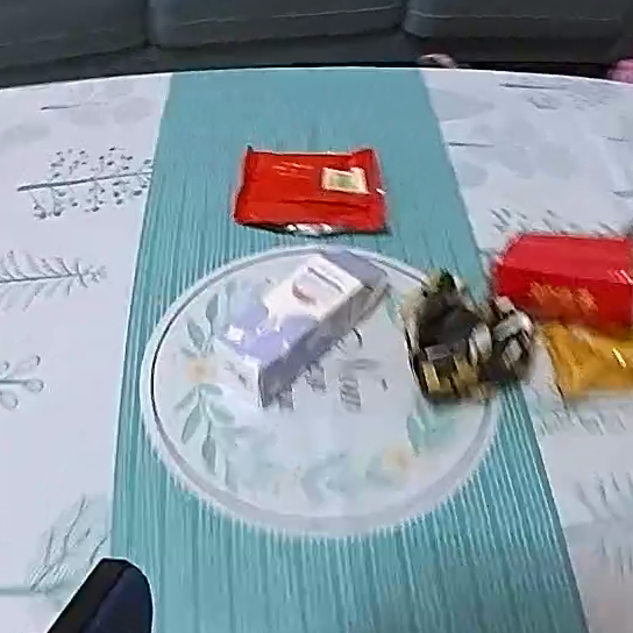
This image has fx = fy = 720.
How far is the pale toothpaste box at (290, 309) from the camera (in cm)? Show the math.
Real span: about 5.0 cm
Edges: (267, 284), (328, 349)
Apparent span = sqrt((328 - 267)^2 + (349 - 284)^2) = 89 px
Depth = focal length * real span / apparent span = 720 * 5.0 / 89 = 40.4 cm
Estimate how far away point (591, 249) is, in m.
0.414
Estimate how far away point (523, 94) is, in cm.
62.9
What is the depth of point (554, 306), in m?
0.419
